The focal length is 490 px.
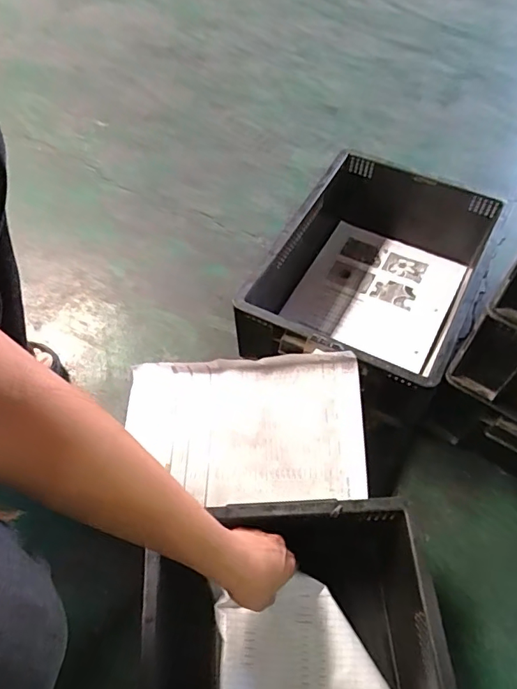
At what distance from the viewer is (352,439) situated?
0.546 metres

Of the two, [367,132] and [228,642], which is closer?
[228,642]

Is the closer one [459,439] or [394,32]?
[459,439]

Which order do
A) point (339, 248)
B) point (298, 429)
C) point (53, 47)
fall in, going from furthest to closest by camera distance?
point (53, 47) > point (339, 248) > point (298, 429)

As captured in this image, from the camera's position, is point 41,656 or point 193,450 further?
point 193,450

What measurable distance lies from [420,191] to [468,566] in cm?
51.8

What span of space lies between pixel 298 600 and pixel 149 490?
0.787ft

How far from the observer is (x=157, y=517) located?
0.313m

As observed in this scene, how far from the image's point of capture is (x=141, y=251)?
80.9 cm

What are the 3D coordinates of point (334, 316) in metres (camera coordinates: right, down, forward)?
(0.108, -0.036, 0.719)

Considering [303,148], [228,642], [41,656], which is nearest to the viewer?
[41,656]

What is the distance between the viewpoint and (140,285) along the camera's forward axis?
75.8 cm

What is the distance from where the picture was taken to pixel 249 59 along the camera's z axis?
113.5 centimetres

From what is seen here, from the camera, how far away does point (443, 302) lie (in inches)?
28.38

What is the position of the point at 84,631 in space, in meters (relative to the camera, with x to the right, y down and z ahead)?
(-0.178, 0.293, 0.469)

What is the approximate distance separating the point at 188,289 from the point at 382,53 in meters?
0.806

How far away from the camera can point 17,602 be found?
0.203 m

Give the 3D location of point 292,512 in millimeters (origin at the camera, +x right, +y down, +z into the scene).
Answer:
(31, 155, 436)

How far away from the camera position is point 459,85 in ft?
3.731

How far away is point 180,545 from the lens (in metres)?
0.330

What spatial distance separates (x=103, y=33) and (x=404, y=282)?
0.897m

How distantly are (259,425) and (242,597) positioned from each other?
22.9 centimetres

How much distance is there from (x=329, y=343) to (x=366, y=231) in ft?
1.124
